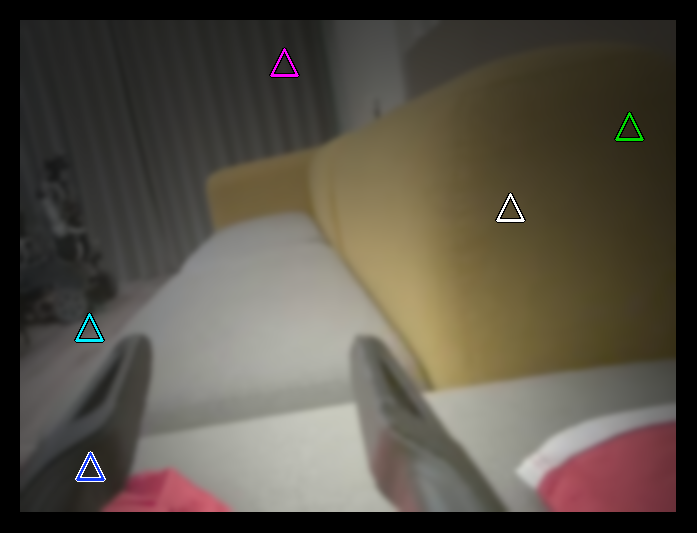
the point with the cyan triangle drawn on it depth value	2.505 metres.
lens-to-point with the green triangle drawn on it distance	0.595 metres.
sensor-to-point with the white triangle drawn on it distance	0.596 metres.
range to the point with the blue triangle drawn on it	0.072 metres.
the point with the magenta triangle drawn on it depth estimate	3.643 metres.
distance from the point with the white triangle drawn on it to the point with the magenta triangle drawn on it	3.392 metres.
